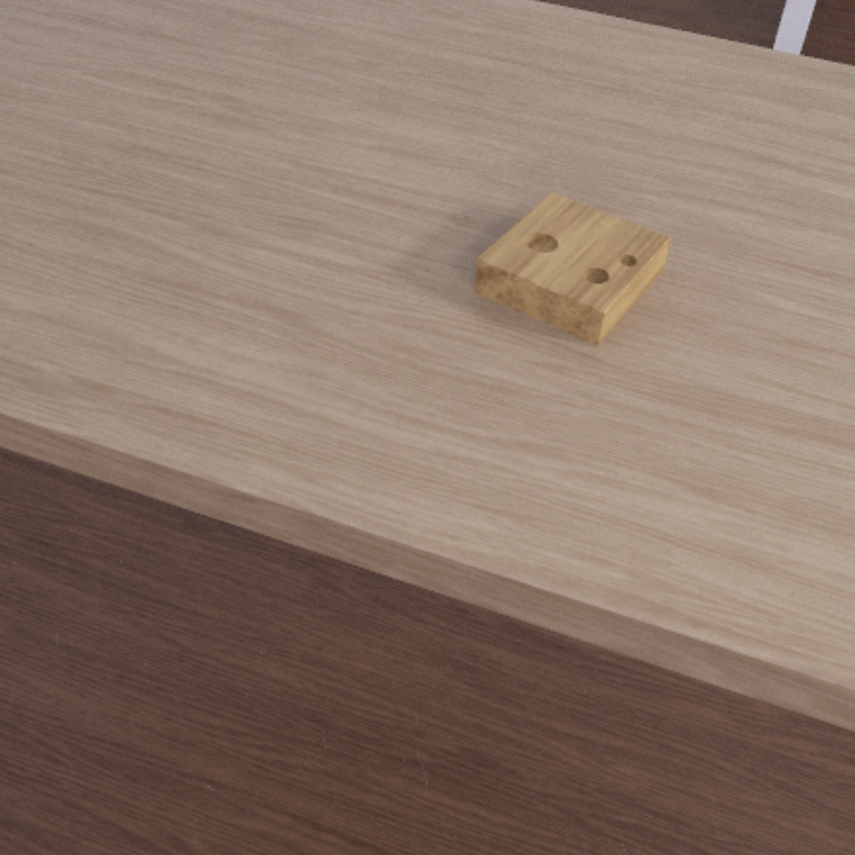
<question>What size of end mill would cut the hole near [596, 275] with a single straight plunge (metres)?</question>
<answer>0.013</answer>
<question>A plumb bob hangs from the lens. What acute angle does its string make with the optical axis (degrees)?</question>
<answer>45</answer>
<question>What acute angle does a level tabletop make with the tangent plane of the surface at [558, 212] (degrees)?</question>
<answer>0</answer>
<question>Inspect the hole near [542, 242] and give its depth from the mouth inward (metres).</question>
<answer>0.004</answer>
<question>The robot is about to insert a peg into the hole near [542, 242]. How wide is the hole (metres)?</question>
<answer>0.018</answer>
